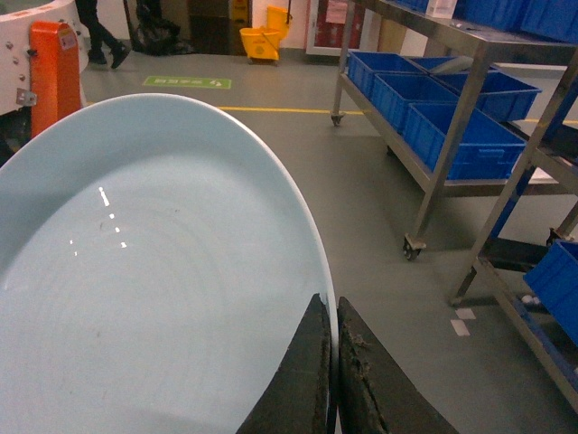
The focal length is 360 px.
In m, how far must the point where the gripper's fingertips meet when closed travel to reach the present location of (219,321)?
0.039

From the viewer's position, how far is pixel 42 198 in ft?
0.498

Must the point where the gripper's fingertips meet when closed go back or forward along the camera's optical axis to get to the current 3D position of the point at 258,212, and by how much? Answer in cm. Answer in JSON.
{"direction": "forward", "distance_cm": 2.3}

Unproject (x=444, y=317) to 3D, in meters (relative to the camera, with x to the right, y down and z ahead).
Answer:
(0.580, 0.353, 1.379)

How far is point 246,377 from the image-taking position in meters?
0.110

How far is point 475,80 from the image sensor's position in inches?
44.82

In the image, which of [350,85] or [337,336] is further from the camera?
[350,85]

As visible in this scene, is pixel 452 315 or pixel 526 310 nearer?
pixel 526 310

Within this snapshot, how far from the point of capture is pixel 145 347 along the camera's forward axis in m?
0.125

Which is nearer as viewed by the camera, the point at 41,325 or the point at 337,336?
the point at 337,336

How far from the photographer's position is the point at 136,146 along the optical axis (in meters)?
0.146

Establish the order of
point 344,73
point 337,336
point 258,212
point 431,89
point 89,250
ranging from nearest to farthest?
point 337,336 → point 258,212 → point 89,250 → point 431,89 → point 344,73

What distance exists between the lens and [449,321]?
1.368 metres

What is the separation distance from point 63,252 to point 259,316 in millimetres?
94

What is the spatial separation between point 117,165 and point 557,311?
1.273m

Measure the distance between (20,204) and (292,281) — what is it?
0.399 ft

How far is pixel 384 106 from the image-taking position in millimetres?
1909

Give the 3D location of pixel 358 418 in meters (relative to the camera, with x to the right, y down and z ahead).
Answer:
(0.013, 0.037, 0.070)

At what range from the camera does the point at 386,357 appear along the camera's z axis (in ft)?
0.249

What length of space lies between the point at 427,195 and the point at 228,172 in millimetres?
1415

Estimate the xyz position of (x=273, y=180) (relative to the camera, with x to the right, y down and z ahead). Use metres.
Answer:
(-0.006, -0.014, 0.114)

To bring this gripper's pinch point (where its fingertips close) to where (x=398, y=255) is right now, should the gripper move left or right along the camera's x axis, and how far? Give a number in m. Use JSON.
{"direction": "right", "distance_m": 0.470}

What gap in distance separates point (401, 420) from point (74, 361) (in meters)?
0.122

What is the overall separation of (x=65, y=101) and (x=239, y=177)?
1.367 metres

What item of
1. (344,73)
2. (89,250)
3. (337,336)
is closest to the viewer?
(337,336)

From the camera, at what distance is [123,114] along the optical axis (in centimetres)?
13.9

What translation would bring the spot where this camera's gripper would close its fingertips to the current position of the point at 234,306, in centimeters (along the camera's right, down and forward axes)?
(-2.8, 0.4, 1.9)
